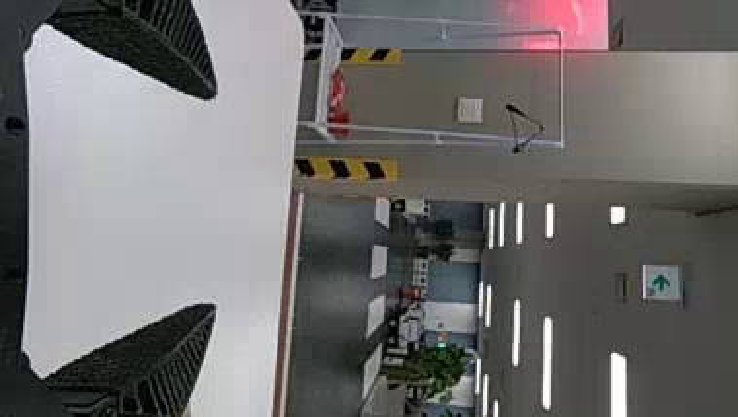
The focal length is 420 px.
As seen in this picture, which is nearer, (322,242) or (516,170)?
(516,170)

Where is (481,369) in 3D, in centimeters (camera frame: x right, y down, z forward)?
(273.2, 388.3, 1015.1)

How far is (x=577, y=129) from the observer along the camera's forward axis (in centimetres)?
206.4

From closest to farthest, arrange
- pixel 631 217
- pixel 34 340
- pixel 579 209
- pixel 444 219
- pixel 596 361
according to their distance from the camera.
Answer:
pixel 34 340, pixel 631 217, pixel 596 361, pixel 579 209, pixel 444 219

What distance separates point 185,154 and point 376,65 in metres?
2.049

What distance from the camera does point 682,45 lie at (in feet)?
9.558

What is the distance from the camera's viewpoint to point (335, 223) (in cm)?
435.2

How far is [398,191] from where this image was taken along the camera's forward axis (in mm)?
2670

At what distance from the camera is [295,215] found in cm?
307.4

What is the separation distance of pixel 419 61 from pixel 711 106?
1.448 metres

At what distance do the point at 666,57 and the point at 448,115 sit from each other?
1.118 meters

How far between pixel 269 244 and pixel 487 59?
6.427 ft

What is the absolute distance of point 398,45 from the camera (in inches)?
90.28

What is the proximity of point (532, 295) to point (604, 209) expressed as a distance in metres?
3.355

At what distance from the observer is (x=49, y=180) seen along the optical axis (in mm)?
260

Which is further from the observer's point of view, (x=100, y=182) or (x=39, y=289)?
(x=100, y=182)

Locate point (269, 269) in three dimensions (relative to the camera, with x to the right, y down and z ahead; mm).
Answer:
(-139, 86, 599)

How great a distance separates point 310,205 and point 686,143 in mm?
2538

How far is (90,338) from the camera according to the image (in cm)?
29.7

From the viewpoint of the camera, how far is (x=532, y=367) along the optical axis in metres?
6.768

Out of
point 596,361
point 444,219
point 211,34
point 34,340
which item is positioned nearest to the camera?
point 34,340

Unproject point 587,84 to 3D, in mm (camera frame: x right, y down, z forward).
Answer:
(1106, -628, 2084)

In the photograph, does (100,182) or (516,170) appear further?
(516,170)
